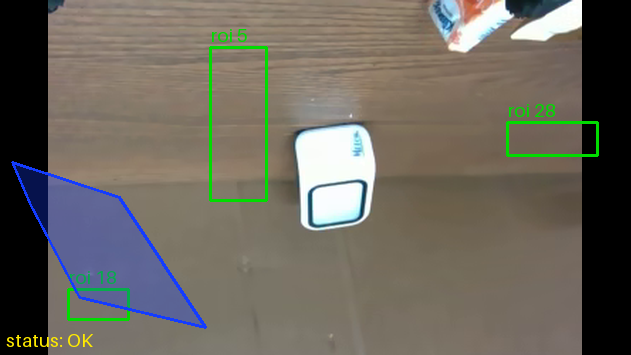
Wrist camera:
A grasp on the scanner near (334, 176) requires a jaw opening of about 9.1 cm.
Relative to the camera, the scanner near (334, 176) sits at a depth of 52.7 cm.
